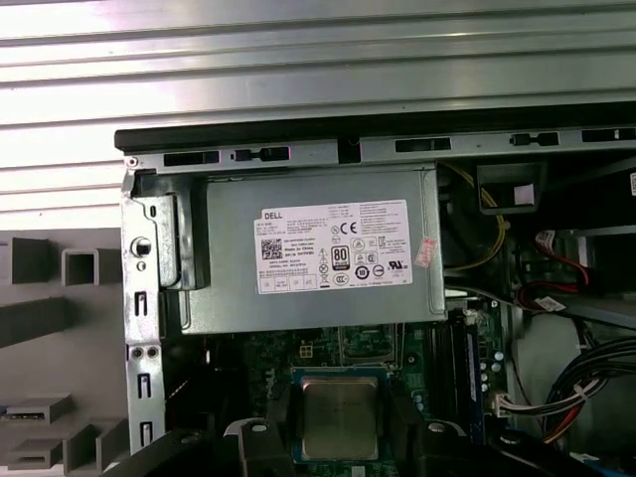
[request] Suppose the image is rotated 180 degrees. Which of the cpu or the power supply would end up nearer the top edge?
[reply] the cpu
[request] Reading the image line by line, starting at the top like a page of text, which of the cpu or the power supply comes earlier?
[reply] the power supply
